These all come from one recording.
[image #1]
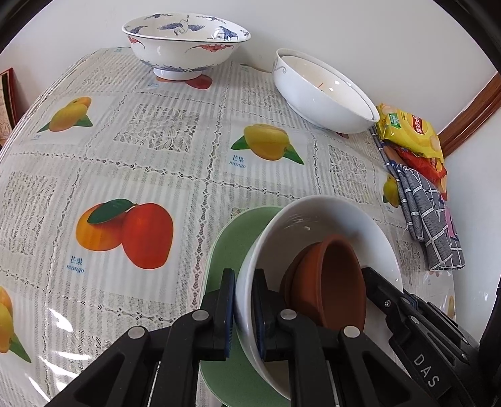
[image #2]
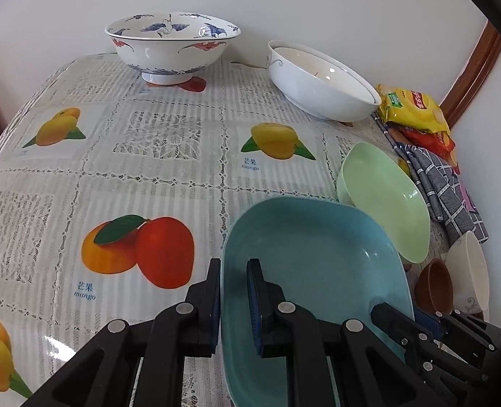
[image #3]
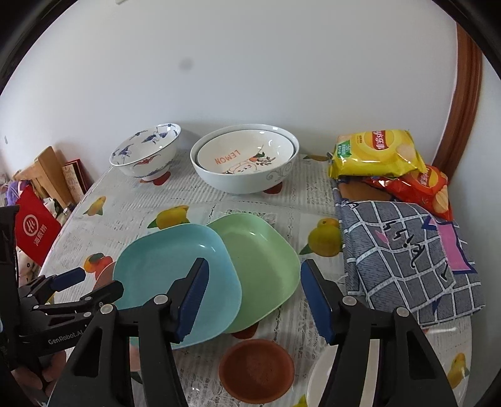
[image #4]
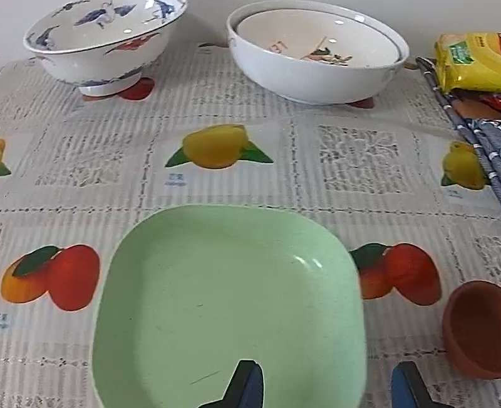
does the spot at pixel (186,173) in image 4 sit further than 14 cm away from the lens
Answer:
yes
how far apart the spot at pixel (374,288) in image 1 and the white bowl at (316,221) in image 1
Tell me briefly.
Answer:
~6.7 cm
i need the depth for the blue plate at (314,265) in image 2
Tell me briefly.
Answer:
It's 15.0 cm away.
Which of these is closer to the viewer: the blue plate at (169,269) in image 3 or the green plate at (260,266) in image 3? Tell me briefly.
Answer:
The blue plate is closest.
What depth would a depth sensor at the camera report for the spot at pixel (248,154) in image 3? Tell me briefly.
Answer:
I'd estimate 40.2 cm.
